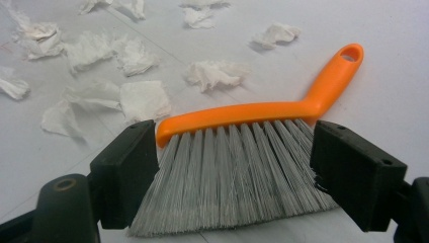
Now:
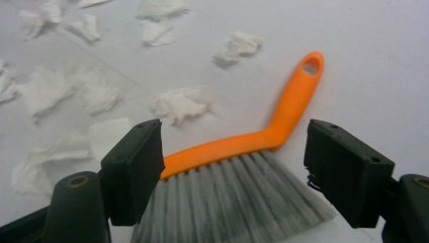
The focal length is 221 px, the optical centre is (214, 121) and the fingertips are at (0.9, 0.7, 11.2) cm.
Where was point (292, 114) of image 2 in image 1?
[330, 92]
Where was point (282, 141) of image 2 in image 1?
[318, 113]
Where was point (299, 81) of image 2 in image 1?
[338, 64]
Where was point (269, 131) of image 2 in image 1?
[305, 103]
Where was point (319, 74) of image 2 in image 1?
[358, 61]
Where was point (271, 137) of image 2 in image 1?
[307, 108]
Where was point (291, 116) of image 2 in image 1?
[329, 93]
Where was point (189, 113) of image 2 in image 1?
[222, 81]
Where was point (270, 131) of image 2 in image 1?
[306, 104]
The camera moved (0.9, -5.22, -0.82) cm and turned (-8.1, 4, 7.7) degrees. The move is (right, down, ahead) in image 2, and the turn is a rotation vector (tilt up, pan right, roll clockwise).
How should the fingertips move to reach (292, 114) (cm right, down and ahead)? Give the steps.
In image 1: (330, 92)
Lens distortion: small
Corrected for the turn = (330, 92) rotated by (8.1, -4, -7.7) degrees = (308, 47)
Parallax in y = 47 - 114 = -67 px
Pixels from centre = 47 - 121 = -74 px
Depth = (focal length × move down - pixels from centre × move ahead) / parallax = (221 × (-5.22) - (-74) × (-0.82)) / (-67) = (-1153.62 - 60.68) / (-67) = -1214.3 / (-67) = 18.1 cm
Right of the camera = (x - centre x) × depth / focal length = (292 - 214) × 18.1 / 221 = 6.4 cm
Down from the camera = (y - centre y) × depth / focal length = (114 - 121) × 18.1 / 221 = -0.6 cm
Offset = (right, down, depth) - fingertips = (6.4, -0.6, 18.1) - (0.9, 0.7, 11.2) = (5.5, -1.3, 6.9) cm
Between the fingers? no
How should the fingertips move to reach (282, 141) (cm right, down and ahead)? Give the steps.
In image 1: (318, 113)
Lens distortion: small
Corrected for the turn = (318, 113) rotated by (8.1, -4, -7.7) degrees = (297, 69)
Parallax in y = 69 - 141 = -72 px
Pixels from centre = 69 - 121 = -52 px
Depth = (focal length × move down - pixels from centre × move ahead) / parallax = (221 × (-5.22) - (-52) × (-0.82)) / (-72) = (-1153.62 - 42.64) / (-72) = -1196.26 / (-72) = 16.6 cm
Right of the camera = (x - centre x) × depth / focal length = (282 - 214) × 16.6 / 221 = 5.1 cm
Down from the camera = (y - centre y) × depth / focal length = (141 - 121) × 16.6 / 221 = 1.5 cm
Offset = (right, down, depth) - fingertips = (5.1, 1.5, 16.6) - (0.9, 0.7, 11.2) = (4.2, 0.8, 5.4) cm
Between the fingers? no
